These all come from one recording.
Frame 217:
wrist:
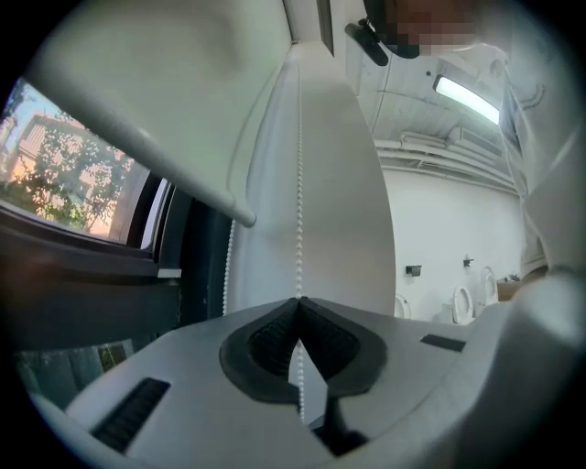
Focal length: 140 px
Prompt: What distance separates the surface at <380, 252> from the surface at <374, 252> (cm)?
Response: Straight-line distance, the surface at <380, 252> to the surface at <374, 252>: 0.7 centimeters.

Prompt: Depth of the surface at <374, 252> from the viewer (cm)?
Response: In this image, the depth of the surface at <374, 252> is roughly 15.2 centimeters.

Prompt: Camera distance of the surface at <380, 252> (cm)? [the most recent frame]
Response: From where the picture was taken, the surface at <380, 252> is about 15.1 centimeters away.

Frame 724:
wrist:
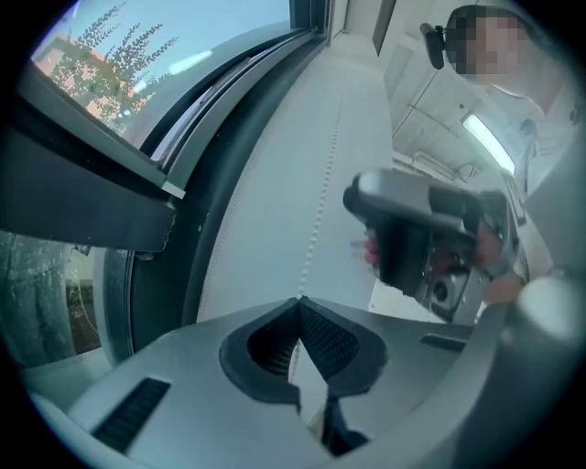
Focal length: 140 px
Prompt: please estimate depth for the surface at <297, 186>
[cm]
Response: Seen from the camera, the surface at <297, 186> lies at a depth of 18.7 centimeters.

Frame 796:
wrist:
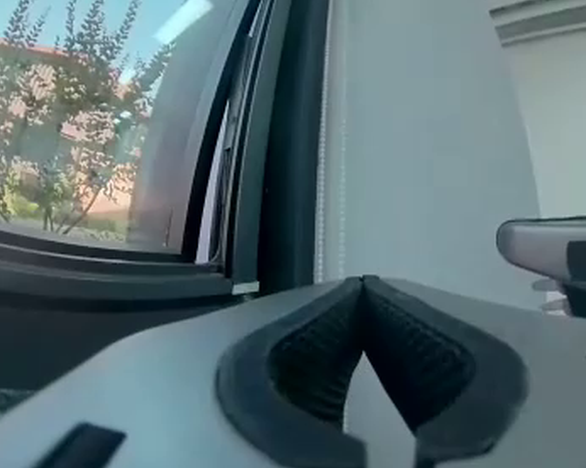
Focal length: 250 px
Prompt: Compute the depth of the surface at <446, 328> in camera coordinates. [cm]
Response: Looking through the camera, the surface at <446, 328> is about 6.9 centimeters away.

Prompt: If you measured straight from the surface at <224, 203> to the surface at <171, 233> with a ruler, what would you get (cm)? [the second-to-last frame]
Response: In the real scene, the surface at <224, 203> and the surface at <171, 233> are separated by 8.4 centimeters, point to point.

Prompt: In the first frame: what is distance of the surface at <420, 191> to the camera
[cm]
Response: Relative to the camera, the surface at <420, 191> sits at a depth of 154.9 centimeters.

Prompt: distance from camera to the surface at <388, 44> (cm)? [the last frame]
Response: The camera is separated from the surface at <388, 44> by 23.0 centimeters.

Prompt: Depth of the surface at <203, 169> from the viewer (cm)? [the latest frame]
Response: The range from the camera to the surface at <203, 169> is 32.8 centimeters.

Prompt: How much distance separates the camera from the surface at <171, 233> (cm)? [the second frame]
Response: The surface at <171, 233> has a depth from the camera of 14.8 centimeters.

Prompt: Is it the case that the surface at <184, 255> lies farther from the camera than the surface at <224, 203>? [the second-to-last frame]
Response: Nope.

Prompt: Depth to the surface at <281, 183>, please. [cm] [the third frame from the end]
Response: From the lens, the surface at <281, 183> is about 19.9 centimeters away.

